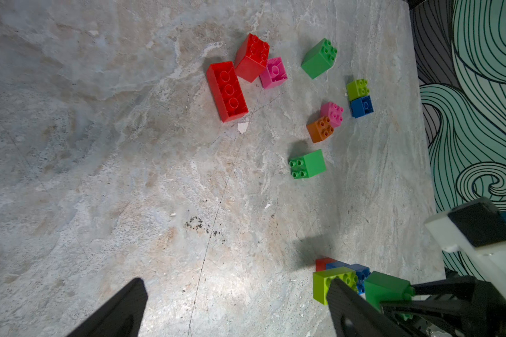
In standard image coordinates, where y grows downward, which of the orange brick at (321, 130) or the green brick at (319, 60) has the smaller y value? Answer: The green brick.
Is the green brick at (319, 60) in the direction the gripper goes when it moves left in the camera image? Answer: No.
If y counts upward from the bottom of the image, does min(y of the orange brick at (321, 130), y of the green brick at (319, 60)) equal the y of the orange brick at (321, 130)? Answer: Yes.
